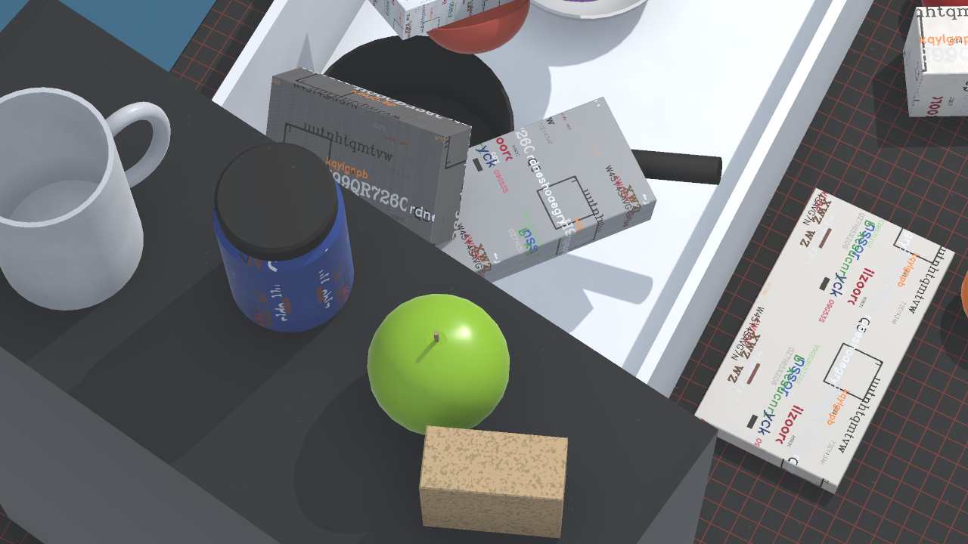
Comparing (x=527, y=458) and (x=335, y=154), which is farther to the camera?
(x=335, y=154)

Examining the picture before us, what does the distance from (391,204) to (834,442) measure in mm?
399

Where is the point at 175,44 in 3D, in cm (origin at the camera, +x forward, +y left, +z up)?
(298.7, 37.9, 28.0)

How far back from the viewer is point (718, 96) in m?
2.060

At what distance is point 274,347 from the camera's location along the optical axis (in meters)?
1.388

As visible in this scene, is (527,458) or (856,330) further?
(856,330)

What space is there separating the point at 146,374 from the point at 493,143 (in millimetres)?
570

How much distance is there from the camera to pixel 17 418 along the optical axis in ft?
5.051

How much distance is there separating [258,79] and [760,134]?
1.407 ft

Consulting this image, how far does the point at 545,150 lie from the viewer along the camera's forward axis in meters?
1.893

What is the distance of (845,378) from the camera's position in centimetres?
193.7

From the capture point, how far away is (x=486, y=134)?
204.4 cm

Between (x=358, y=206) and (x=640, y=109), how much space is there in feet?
2.207

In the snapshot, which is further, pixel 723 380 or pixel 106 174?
pixel 723 380

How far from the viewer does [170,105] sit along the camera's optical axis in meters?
1.452

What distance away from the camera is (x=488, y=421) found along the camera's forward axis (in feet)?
4.490

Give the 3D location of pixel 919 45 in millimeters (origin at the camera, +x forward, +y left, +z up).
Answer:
(1999, -357, 186)
